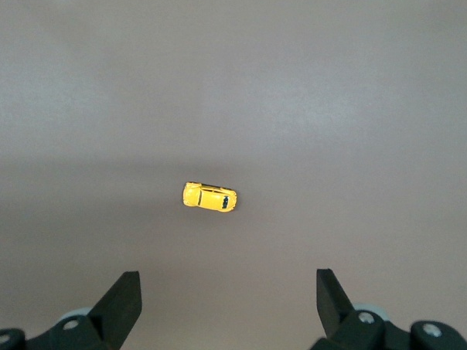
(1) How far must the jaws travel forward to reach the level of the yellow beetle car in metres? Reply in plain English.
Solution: 0.408m.
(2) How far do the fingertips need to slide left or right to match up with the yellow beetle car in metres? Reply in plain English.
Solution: It's 0.062m to the left.
